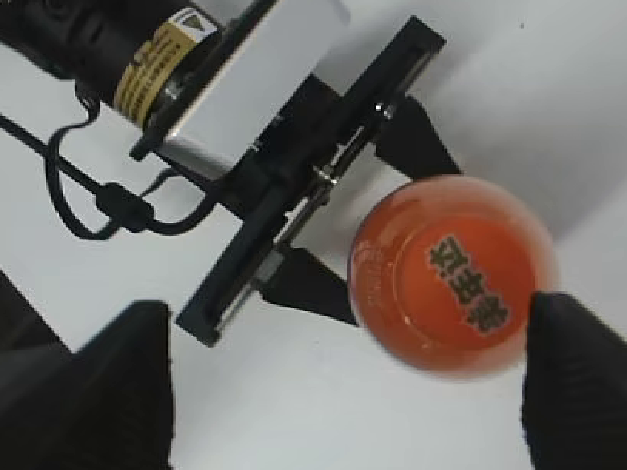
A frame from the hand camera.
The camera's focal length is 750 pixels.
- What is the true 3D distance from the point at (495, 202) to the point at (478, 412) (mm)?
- Looks like 211 mm.
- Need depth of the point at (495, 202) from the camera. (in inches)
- Approximately 7.9 in.
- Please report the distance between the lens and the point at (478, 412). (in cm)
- Close to 38.4 cm.
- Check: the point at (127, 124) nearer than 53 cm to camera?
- yes
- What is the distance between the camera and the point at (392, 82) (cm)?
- Close to 30.6 cm.
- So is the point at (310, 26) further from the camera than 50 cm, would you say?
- no
